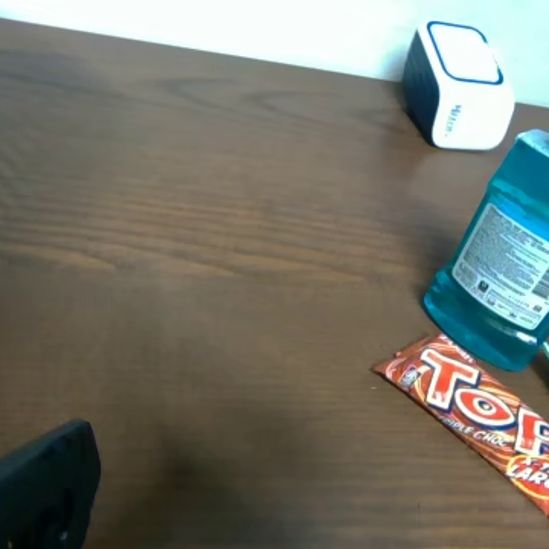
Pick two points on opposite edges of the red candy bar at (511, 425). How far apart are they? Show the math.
True size ≈ 3.6 cm
Edges: (483, 458), (527, 407)
Apparent size = √((527 - 483)² + (458 - 407)²) = 67 px
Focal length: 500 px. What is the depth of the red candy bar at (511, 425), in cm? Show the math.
Distance from the camera = focal length · true size / apparent size = 500 · 3.6 / 67 = 26.9 cm
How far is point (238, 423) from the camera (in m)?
0.244
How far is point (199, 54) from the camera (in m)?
0.540
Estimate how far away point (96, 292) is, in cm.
28.1
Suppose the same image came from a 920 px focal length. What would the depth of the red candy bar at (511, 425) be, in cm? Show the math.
Distance from the camera = focal length · true size / apparent size = 920 · 3.6 / 67 = 49.4 cm
